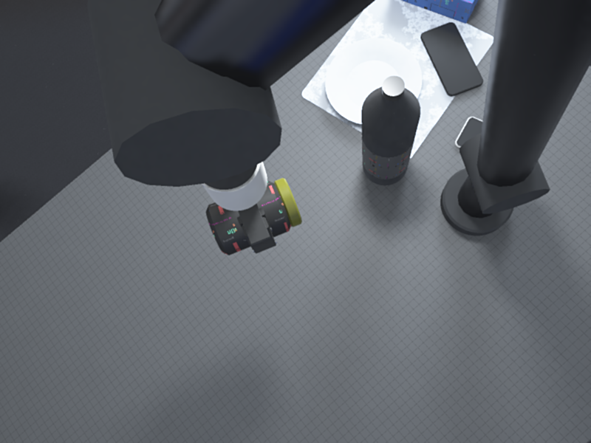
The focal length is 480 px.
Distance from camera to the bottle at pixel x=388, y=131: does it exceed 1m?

No.

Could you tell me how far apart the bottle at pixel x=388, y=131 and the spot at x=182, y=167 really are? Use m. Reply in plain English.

Looks like 0.466m.

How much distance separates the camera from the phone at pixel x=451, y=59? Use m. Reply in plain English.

Maybe 0.959m.

